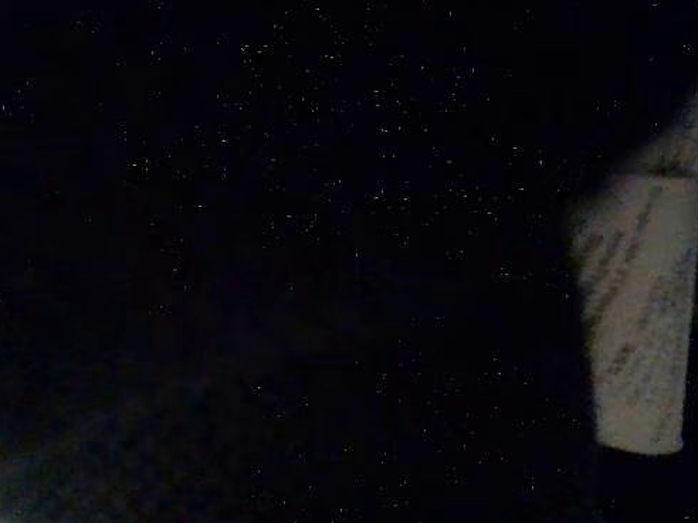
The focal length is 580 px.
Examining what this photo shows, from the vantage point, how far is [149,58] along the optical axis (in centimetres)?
4.8

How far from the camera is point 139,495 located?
0.188 feet

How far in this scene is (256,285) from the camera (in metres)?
0.055

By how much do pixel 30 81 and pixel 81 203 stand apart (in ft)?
0.036

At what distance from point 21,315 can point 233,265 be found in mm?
19

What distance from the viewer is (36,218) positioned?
48mm

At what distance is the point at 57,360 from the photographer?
0.168 ft

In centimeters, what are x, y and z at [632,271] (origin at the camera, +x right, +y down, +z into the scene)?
(3.1, 0.1, 6.6)

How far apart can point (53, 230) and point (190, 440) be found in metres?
0.024

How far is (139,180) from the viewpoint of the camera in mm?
50

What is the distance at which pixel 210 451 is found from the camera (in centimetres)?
5.8

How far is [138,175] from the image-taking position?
0.050 metres

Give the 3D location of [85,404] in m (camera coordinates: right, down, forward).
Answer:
(-0.025, 0.013, 0.053)

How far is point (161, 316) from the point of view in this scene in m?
0.053

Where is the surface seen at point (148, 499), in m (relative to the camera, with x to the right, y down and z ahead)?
(-0.020, 0.024, 0.058)
